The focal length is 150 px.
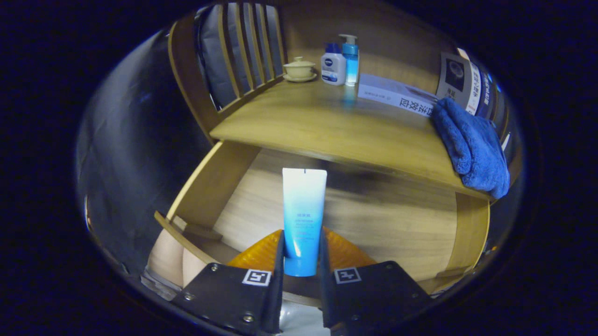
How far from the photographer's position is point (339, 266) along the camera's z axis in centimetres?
7.6

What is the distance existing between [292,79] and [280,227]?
36.8 cm

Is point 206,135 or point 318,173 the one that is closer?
point 318,173

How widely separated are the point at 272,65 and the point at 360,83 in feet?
0.732

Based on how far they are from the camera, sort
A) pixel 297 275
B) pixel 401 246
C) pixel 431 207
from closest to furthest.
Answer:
pixel 297 275 → pixel 401 246 → pixel 431 207

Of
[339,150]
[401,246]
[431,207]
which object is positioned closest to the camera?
[339,150]

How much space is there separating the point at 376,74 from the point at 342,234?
0.443 m

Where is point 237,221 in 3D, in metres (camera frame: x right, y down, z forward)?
(-0.115, 0.096, 0.238)

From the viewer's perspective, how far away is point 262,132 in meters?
0.195

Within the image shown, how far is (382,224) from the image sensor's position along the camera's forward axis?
21.3 cm

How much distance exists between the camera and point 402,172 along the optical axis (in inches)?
5.61

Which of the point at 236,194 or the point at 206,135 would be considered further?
the point at 236,194

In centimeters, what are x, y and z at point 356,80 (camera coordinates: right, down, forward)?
(12.7, -25.5, 28.3)

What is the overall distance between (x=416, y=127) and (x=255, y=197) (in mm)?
313

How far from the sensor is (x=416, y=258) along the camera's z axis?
16.3cm

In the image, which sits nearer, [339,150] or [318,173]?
[318,173]

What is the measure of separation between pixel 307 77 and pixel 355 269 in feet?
1.334

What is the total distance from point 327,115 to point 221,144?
17.3 centimetres

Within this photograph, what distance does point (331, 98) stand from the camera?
0.248 metres

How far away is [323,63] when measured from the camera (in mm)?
257

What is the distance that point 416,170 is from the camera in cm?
13.9

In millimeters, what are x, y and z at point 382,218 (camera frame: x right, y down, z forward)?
(131, 84, 219)

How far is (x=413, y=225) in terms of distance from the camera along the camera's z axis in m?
0.201
